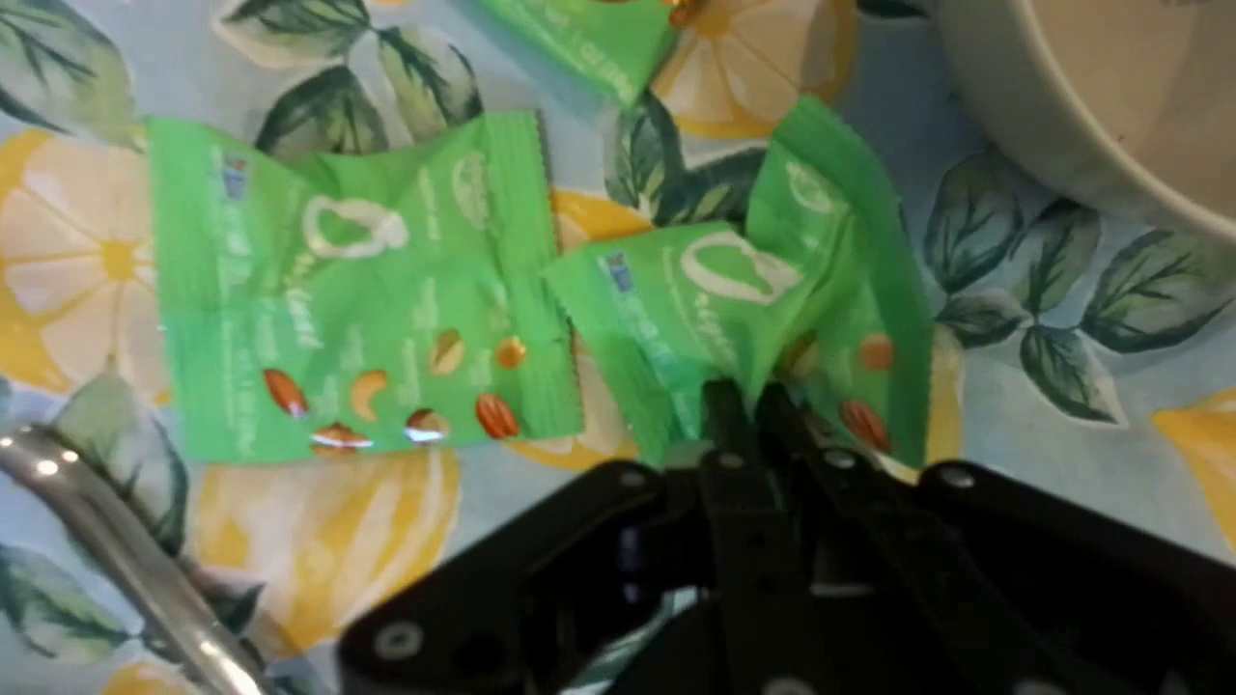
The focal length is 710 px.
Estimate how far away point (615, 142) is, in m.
0.188
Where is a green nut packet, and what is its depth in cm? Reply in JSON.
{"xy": [716, 276], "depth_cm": 16.4}
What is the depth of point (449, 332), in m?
0.181
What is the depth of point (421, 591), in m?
0.093
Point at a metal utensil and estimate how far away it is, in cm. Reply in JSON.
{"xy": [135, 561], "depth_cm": 18.8}
